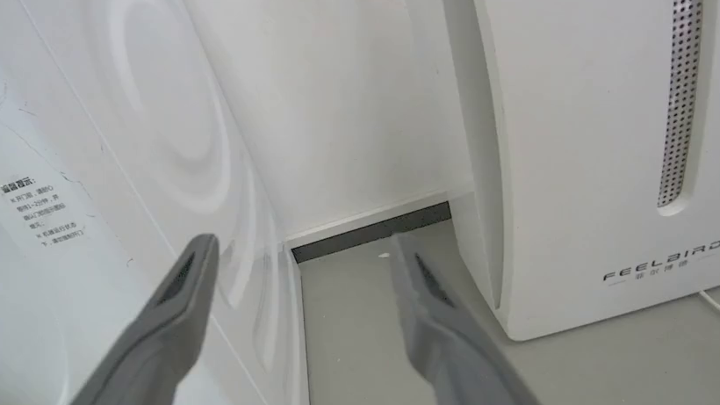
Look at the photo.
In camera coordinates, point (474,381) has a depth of 8 centimeters.
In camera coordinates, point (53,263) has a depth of 26 centimeters.
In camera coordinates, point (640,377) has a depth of 56 centimeters.
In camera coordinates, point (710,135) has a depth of 47 centimeters.
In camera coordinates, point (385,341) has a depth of 70 centimeters.
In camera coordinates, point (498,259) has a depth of 59 centimeters.
